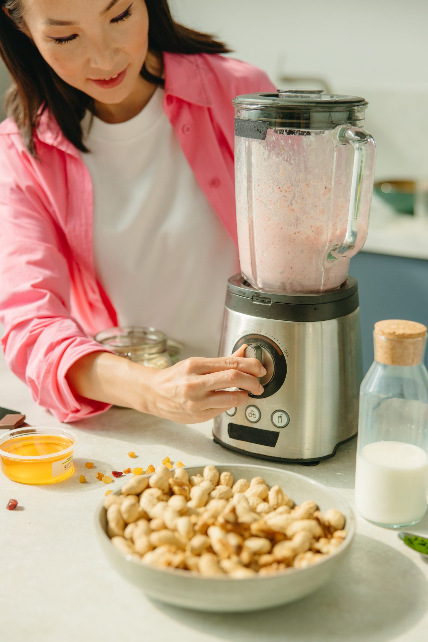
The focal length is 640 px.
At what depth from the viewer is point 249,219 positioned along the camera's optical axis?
0.92 m

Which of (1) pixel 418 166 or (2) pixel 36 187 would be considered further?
(1) pixel 418 166

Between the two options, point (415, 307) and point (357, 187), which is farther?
point (415, 307)

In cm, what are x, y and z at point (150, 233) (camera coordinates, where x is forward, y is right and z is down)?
(125, -12, -17)

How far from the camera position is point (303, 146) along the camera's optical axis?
84 centimetres

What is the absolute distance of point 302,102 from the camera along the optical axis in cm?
80

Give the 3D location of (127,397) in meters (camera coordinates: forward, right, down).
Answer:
(0.95, -0.13, 0.11)

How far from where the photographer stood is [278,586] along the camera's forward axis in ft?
1.81

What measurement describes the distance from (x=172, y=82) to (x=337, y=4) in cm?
146

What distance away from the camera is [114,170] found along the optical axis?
123 centimetres

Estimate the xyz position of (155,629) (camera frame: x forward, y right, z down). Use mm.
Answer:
(579, -53, 278)

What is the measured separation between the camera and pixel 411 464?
0.72 meters

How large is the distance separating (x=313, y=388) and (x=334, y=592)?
0.93ft

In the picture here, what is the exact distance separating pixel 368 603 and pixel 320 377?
12.1 inches

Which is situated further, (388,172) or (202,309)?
(388,172)

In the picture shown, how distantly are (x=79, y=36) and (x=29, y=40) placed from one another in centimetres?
20

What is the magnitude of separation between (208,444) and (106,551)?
0.37m

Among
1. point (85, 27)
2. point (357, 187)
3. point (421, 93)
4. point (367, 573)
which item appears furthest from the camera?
point (421, 93)

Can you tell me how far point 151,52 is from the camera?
1.21 metres

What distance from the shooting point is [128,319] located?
1.32 m

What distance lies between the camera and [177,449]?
925mm

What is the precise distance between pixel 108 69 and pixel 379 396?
0.66m

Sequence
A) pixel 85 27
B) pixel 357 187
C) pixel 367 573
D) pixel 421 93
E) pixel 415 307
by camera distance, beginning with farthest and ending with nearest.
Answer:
pixel 421 93 > pixel 415 307 > pixel 85 27 > pixel 357 187 > pixel 367 573
